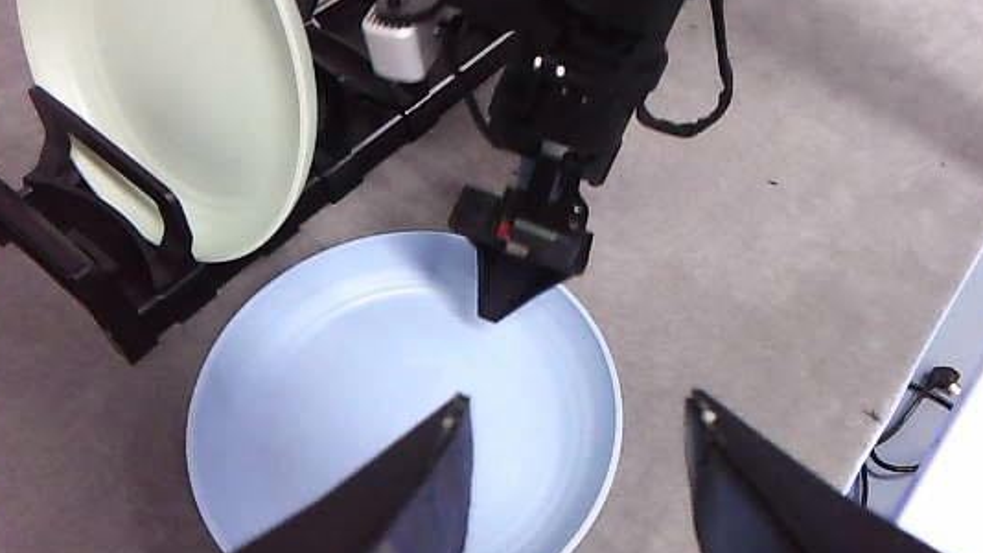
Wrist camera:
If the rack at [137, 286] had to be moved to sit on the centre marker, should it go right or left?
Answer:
Right.
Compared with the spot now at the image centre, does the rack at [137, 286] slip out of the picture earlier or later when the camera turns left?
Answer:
Later.
